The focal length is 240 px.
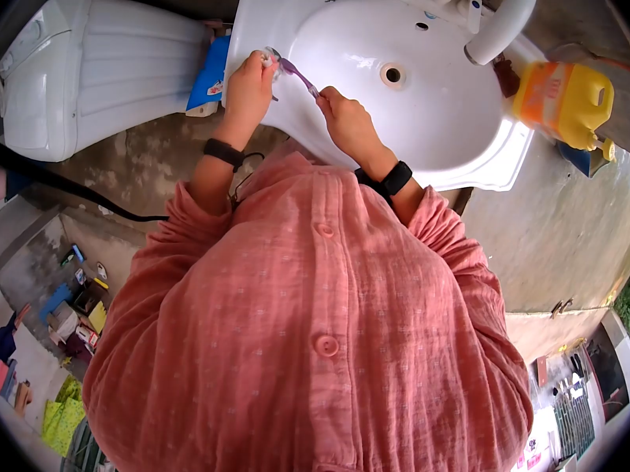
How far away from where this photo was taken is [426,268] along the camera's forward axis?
0.598ft

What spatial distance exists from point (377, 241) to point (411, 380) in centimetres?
11.4

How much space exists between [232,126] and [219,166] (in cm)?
5.8

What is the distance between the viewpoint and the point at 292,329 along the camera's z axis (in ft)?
0.495

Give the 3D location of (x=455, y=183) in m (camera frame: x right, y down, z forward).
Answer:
(0.279, -0.100, 0.414)

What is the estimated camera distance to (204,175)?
0.294 m

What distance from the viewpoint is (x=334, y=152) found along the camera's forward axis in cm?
40.0

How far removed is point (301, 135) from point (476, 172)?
349mm

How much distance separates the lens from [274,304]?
0.157m

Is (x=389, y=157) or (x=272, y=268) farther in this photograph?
(x=389, y=157)

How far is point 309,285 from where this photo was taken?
6.59 inches

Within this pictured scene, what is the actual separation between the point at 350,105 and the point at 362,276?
23.5 centimetres

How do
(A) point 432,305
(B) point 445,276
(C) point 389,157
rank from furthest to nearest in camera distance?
(C) point 389,157 > (B) point 445,276 > (A) point 432,305

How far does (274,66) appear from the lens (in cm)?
27.2

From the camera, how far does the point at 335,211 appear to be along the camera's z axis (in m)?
0.220

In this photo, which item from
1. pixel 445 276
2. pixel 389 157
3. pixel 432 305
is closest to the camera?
pixel 432 305

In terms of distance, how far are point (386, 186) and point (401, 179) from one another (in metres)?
0.024

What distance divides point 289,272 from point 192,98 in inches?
32.09

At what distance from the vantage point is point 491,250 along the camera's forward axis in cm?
126.6

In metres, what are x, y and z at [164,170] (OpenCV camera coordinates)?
(-0.907, -0.379, 1.210)

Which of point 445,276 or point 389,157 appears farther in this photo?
point 389,157

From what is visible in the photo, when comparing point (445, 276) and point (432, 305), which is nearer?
point (432, 305)

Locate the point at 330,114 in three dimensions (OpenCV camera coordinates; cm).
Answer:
(2.2, -16.8, 30.6)
